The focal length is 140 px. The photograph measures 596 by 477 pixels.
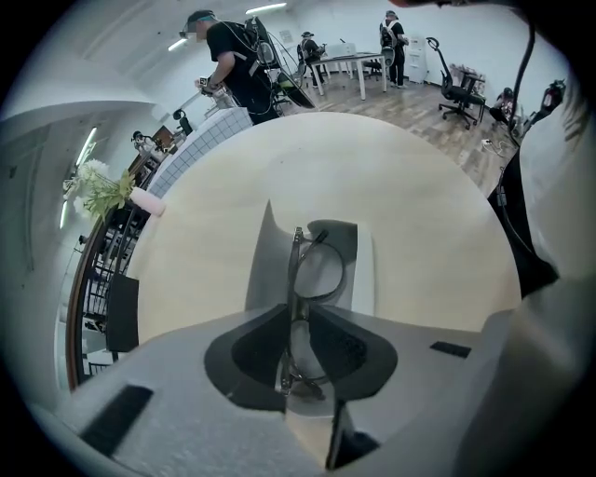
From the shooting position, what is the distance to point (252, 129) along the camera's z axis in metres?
0.38

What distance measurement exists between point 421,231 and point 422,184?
66 mm

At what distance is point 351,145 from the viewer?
0.20m

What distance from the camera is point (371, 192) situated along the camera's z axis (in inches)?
5.96

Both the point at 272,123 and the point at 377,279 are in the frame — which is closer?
the point at 377,279

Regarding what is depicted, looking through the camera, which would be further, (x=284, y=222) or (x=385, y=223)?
(x=284, y=222)

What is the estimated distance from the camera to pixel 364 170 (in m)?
0.17

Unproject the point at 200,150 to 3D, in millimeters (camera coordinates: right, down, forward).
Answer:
(-697, -617, 788)

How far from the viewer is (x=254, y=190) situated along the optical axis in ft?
0.73

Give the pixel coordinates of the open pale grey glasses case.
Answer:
(264, 272)

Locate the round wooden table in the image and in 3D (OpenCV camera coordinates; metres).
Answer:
(419, 214), at (0.128, -0.024, 0.121)

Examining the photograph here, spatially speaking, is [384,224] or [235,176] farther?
[235,176]

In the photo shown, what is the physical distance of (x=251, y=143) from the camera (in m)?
0.32

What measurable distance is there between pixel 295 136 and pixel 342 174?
17.1 cm

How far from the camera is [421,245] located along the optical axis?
0.361 feet

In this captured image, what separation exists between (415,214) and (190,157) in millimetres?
1235

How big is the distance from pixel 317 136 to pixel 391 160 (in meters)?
0.15

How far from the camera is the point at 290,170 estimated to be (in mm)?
215

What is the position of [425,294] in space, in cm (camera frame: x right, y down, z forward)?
(11.2, 5.1, 9.5)
